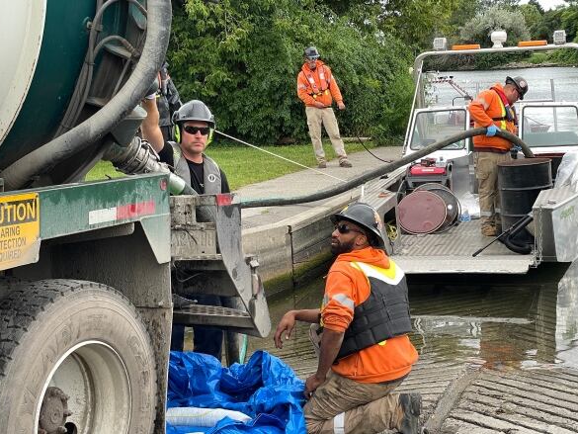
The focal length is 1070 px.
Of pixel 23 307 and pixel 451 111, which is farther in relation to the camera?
pixel 451 111

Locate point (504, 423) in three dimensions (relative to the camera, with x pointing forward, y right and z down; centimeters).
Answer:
(593, 120, 115)

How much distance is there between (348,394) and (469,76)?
34.6 m

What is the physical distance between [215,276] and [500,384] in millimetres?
2548

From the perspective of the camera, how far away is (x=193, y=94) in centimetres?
2088

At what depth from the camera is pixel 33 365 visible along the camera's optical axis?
383cm

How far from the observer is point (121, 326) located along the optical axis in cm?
436

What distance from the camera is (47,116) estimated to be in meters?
4.27

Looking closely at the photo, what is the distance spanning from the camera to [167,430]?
5.24m

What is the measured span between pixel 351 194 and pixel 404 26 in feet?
44.5

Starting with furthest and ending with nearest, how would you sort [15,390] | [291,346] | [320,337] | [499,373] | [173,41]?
[173,41], [291,346], [499,373], [320,337], [15,390]

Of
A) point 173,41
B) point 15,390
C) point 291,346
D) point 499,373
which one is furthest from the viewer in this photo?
point 173,41

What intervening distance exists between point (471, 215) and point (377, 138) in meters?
9.48

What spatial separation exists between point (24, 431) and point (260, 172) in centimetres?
1224

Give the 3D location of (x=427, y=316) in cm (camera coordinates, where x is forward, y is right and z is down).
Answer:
(995, 129, 93)

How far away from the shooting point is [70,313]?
404cm

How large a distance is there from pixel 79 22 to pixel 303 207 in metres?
8.66

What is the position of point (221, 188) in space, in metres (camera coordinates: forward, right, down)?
(6.64, -0.42, -0.18)

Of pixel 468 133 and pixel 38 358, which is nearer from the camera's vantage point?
pixel 38 358

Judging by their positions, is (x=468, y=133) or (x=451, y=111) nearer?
(x=468, y=133)

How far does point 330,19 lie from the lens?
22661 millimetres

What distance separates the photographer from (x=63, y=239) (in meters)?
4.24

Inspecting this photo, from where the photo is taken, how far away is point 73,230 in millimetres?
4053
